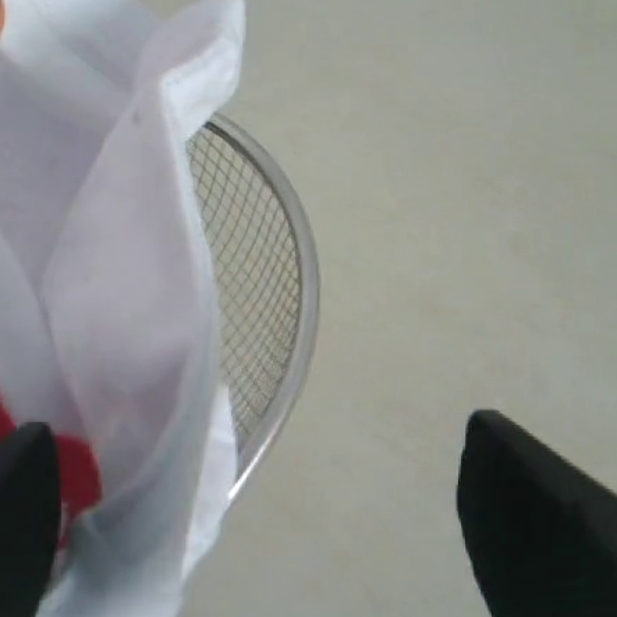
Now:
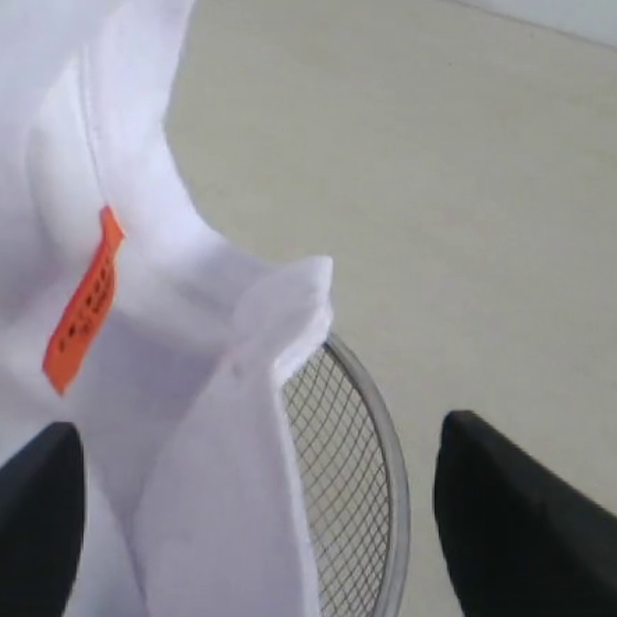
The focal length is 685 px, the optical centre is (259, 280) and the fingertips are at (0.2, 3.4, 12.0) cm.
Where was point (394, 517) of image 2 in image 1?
[304, 289]
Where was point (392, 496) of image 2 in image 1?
[302, 276]
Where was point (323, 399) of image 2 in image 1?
[235, 202]
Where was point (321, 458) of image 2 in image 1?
[236, 257]
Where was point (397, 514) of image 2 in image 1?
[307, 287]
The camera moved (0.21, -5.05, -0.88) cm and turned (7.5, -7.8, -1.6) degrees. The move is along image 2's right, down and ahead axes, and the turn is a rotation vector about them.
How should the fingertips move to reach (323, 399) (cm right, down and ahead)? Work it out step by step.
Same point in image 1: (235, 202)
Lens distortion: small
Without the rotation = (235, 202) rotated by (-7.5, 7.8, 1.6) degrees = (329, 293)
Shift in y = 293 - 399 = -106 px
Pixels from centre = 293 - 280 = 13 px
Depth = (focal length · move down - pixels from centre · move ahead) / shift = (685 · (-5.05) - 13 · (-0.88)) / (-106) = (-3459.25 - (-11.44)) / (-106) = -3447.81 / (-106) = 32.5 cm
Right of the camera = (x - centre x) · depth / focal length = (323 - 259) · 32.5 / 685 = 3.0 cm
Down from the camera = (y - centre y) · depth / focal length = (399 - 280) · 32.5 / 685 = 5.6 cm
Offset = (right, down, depth) - fingertips = (3.0, 5.6, 32.5) - (0.2, 3.4, 12.0) = (2.8, 2.2, 20.5) cm
Between the fingers? no
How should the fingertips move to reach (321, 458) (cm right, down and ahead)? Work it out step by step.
Same point in image 1: (236, 257)
Lens distortion: small
Without the rotation = (236, 257) rotated by (-7.5, 7.8, 1.6) degrees = (329, 348)
Shift in y = 348 - 458 = -110 px
Pixels from centre = 348 - 280 = 68 px
Depth = (focal length · move down - pixels from centre · move ahead) / shift = (685 · (-5.05) - 68 · (-0.88)) / (-110) = (-3459.25 - (-59.84)) / (-110) = -3399.41 / (-110) = 30.9 cm
Right of the camera = (x - centre x) · depth / focal length = (321 - 259) · 30.9 / 685 = 2.8 cm
Down from the camera = (y - centre y) · depth / focal length = (458 - 280) · 30.9 / 685 = 8.0 cm
Offset = (right, down, depth) - fingertips = (2.8, 8.0, 30.9) - (0.2, 3.4, 12.0) = (2.6, 4.6, 18.9) cm
Between the fingers? no
